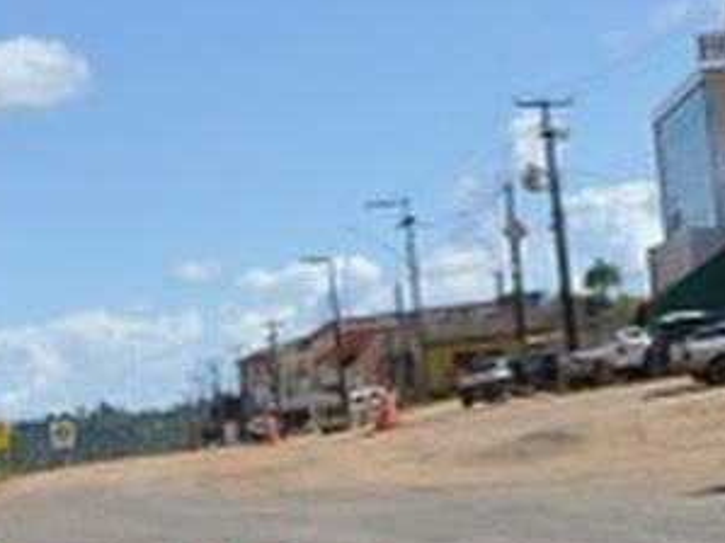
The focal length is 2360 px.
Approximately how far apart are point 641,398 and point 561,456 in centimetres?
1030

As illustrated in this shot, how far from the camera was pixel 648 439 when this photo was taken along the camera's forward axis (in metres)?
42.8

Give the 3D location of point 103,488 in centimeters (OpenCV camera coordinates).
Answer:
(-571, 479, 5238)

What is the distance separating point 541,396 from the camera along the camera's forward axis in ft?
215

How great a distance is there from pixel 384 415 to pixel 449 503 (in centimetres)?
3264

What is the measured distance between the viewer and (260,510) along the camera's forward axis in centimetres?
3399

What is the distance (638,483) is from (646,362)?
31.3 metres

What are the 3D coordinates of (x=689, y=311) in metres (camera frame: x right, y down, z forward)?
(10.57, 1.28, 75.93)

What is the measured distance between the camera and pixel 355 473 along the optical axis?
4392 centimetres

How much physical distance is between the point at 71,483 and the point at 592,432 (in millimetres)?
17315

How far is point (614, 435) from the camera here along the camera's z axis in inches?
1765

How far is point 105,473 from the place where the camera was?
63.7m

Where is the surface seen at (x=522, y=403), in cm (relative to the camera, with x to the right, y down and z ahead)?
(418, 345, 6155)

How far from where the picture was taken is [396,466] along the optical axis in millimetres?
45283

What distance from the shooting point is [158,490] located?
152ft

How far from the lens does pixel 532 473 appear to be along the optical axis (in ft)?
126

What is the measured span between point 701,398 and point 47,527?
17.2 m
